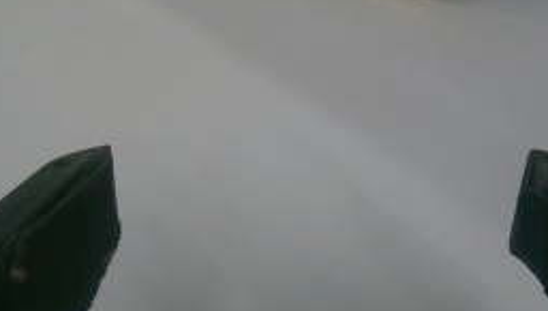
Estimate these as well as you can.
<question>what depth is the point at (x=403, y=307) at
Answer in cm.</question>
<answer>16.0 centimetres</answer>
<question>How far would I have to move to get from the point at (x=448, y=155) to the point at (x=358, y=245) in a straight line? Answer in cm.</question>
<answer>6.6 centimetres</answer>
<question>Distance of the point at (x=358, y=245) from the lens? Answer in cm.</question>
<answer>17.4 centimetres</answer>
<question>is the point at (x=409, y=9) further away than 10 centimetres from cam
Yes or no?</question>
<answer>yes</answer>
